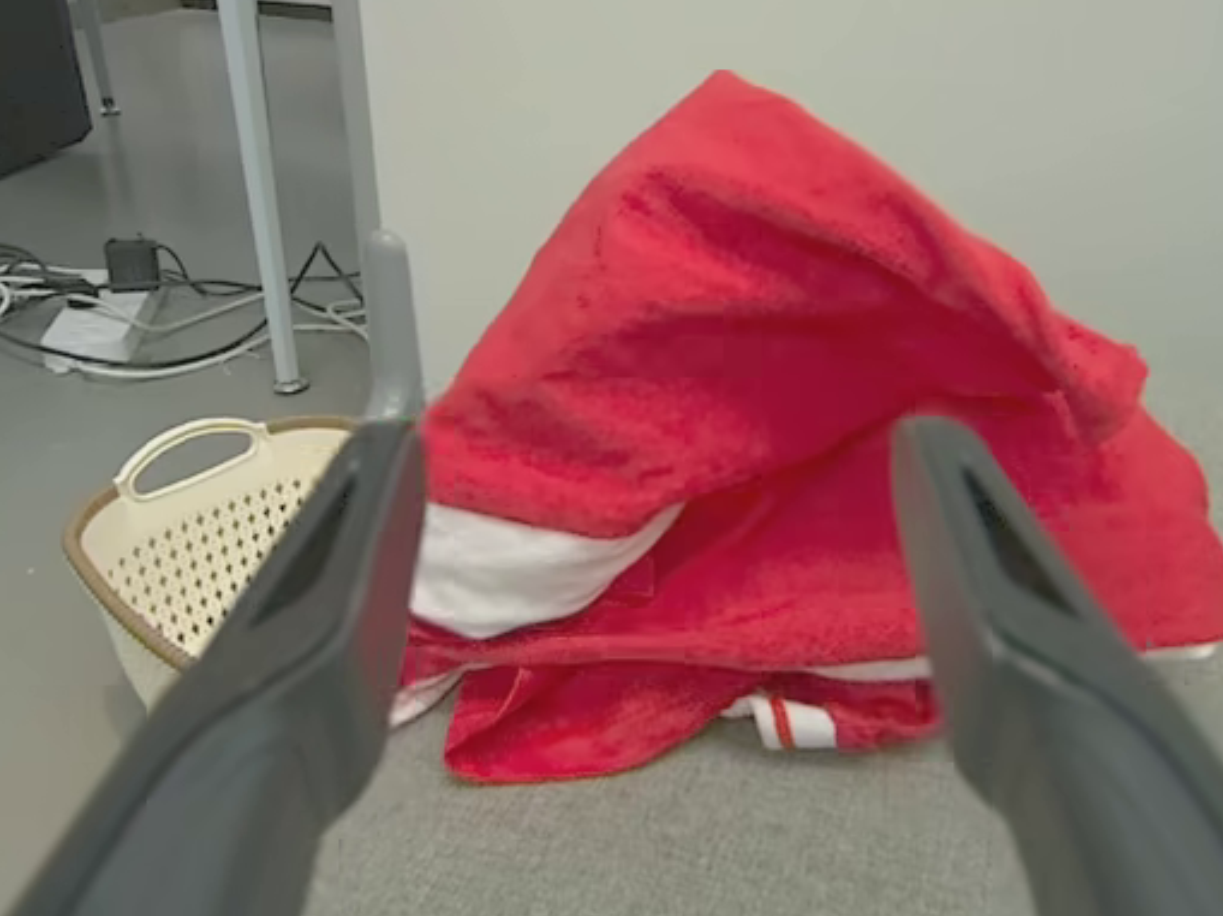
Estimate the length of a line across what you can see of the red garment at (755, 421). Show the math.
Physical span ≈ 15.4 cm
Edges: (661, 119), (856, 744)
Apparent span = √((856 - 661)² + (744 - 119)²) = 655 px
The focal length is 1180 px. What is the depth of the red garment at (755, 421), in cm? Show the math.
Distance = focal length × physical span / apparent span = 1180 × 15.4 / 655 = 27.7 cm
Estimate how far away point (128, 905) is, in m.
0.06
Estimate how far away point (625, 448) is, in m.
0.27
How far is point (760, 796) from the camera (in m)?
0.28
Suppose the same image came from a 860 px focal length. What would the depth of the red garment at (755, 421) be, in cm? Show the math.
Distance = focal length × physical span / apparent span = 860 × 15.4 / 655 = 20.2 cm
